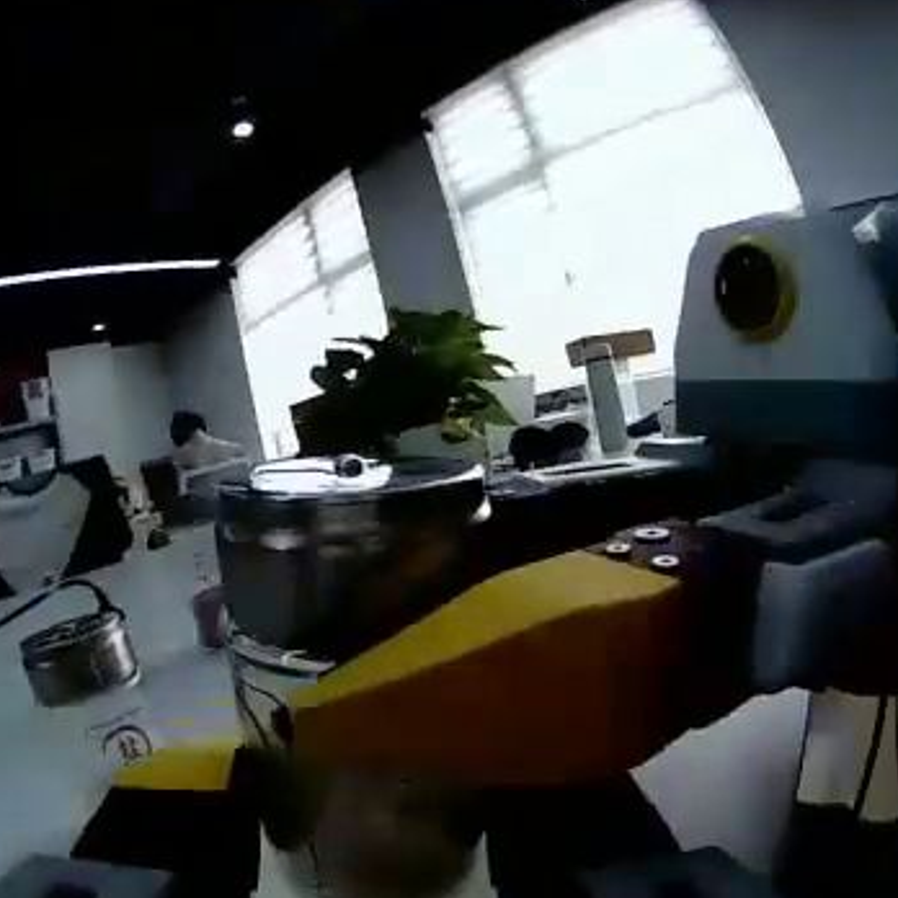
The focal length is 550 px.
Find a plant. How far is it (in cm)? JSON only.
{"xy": [414, 378], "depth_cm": 98.6}
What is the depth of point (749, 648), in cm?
6.1
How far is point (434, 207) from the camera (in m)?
2.64
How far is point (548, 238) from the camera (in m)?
2.28
